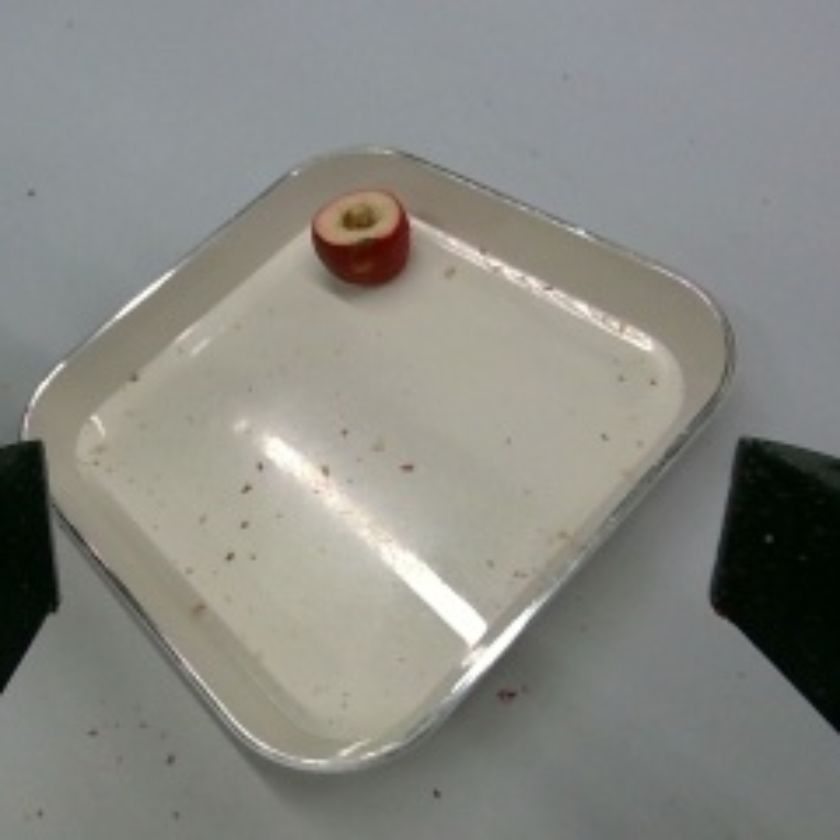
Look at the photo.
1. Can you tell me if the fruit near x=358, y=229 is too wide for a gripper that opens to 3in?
no
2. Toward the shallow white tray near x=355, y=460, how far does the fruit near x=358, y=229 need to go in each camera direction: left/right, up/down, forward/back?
left 0in, down 3in and back 1in
